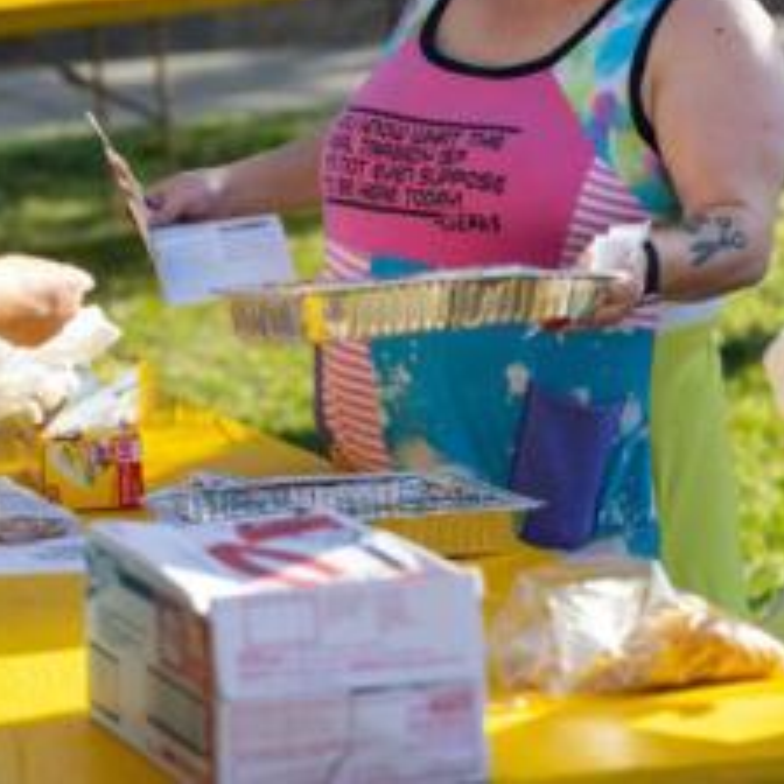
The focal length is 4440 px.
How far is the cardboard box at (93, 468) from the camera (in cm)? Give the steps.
Opposite edges: (41, 469), (143, 470)
Actual size ≈ 11.8 cm
Apparent size = √((143 - 41)² + (470 - 469)²) = 102 px
Depth = focal length × actual size / apparent size = 4440 × 11.8 / 102 = 513.6 cm
